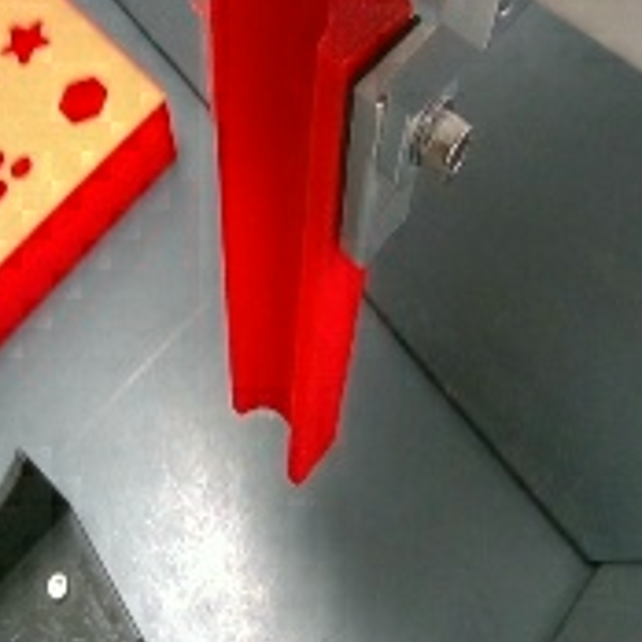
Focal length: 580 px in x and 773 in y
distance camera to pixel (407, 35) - 11.4 centimeters.
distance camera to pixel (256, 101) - 14.9 centimeters.
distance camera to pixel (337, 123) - 11.7 centimeters.
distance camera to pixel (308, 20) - 13.0 centimeters.
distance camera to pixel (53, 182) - 36.0 centimeters.
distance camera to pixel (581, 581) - 34.0 centimeters.
